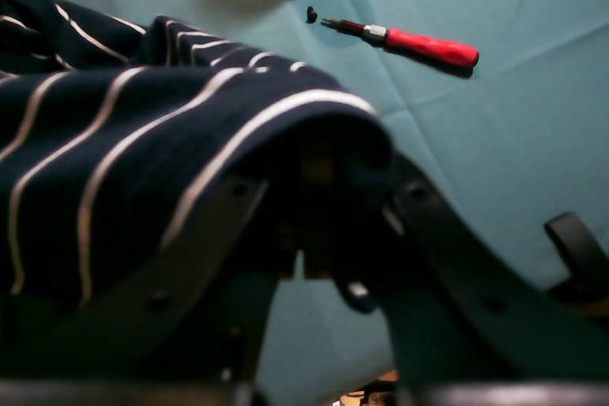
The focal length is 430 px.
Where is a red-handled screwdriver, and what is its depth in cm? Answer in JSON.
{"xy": [450, 52], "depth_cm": 37.9}
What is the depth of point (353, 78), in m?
0.375
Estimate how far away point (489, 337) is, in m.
0.051
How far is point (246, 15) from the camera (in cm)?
39.4
